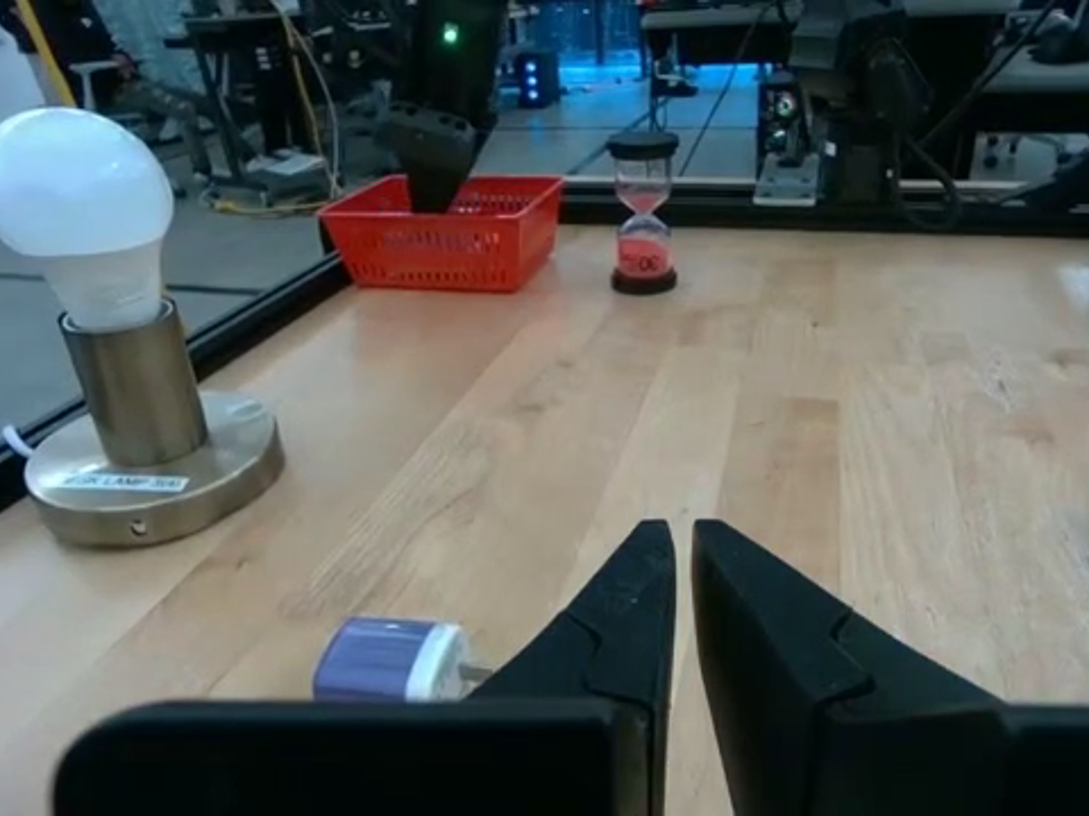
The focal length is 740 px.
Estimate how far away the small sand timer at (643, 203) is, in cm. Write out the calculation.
Real size: about 10.2 cm
Endpoints: (643, 132), (643, 293)
Size in the image = 293 - 132 = 161 px
Distance = focal length * real size / size in the image = 740 * 10.2 / 161 = 46.9 cm
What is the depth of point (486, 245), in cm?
49.4
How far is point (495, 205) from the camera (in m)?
0.578
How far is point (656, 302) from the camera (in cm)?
48.2
